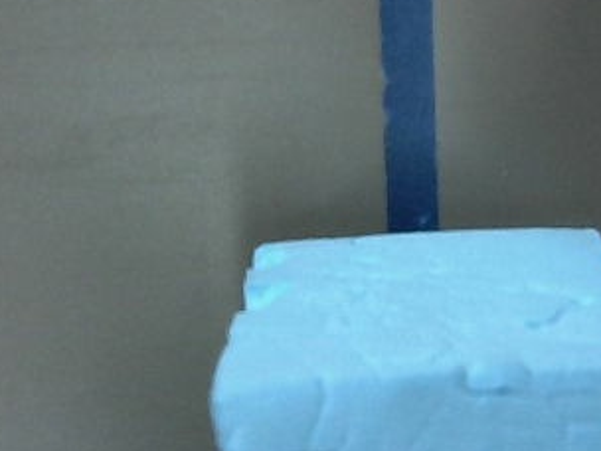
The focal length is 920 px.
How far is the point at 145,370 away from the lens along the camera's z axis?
0.191 metres

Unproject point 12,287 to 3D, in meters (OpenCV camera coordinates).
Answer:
(-0.057, 0.012, 0.188)

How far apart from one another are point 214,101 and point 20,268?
2.02 inches

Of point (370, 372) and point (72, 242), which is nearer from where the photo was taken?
point (370, 372)

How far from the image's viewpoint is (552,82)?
0.169 m

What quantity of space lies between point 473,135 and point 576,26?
0.028 m

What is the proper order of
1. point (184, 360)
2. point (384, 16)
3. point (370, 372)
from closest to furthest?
point (370, 372), point (384, 16), point (184, 360)

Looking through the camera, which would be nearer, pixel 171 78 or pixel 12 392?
pixel 171 78

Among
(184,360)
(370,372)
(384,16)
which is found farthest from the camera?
(184,360)

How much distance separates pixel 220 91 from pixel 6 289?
59mm

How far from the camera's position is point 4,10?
0.173m

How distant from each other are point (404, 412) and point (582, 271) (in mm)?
41

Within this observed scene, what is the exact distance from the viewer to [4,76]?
17.7cm

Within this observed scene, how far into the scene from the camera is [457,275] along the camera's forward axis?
146mm

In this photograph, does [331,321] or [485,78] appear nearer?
[331,321]

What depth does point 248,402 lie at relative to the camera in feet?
0.405

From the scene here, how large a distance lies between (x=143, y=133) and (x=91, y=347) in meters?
0.045

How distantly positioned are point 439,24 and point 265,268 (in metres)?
0.057

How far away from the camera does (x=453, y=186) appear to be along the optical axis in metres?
0.176

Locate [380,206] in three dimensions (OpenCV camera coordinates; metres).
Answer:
(0.016, -0.004, 0.178)

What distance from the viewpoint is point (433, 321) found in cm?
13.3

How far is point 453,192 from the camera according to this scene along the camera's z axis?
0.177m

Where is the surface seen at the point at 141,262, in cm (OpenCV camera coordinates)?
(-3.1, 0.7, 18.5)
